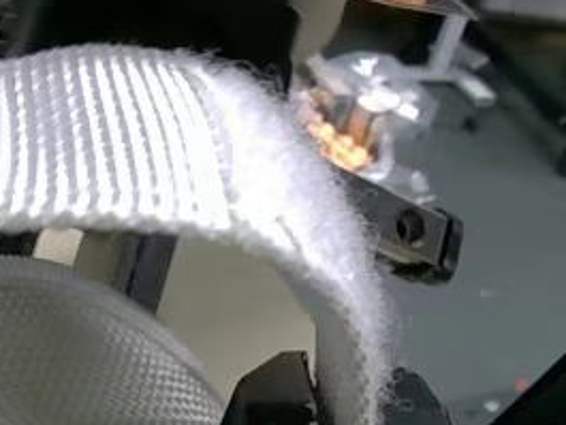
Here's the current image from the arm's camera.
depth check: the spot at pixel (223,208) beyond the spot at pixel (77,381)? Answer yes or no.
Answer:
No
camera to the spot at pixel (80,376) distance pls
Answer:
9.5 centimeters
Depth reading at the spot at pixel (154,90)?
Answer:
7.3 centimeters
The spot at pixel (22,376) is how far from the spot at pixel (80,376)?
Answer:
0.7 centimeters
In this picture, how far from the camera is the spot at pixel (22,376)?
Answer:
9.3 centimeters
Straight-line distance, the spot at pixel (154,90) to the spot at pixel (178,197)?
Answer:
1.4 centimeters
How far away from the viewer does the spot at pixel (178,197) sit?
Answer:
6.3 centimeters
Distance of the spot at pixel (394,421) from the lens?
Answer:
7.1 centimeters
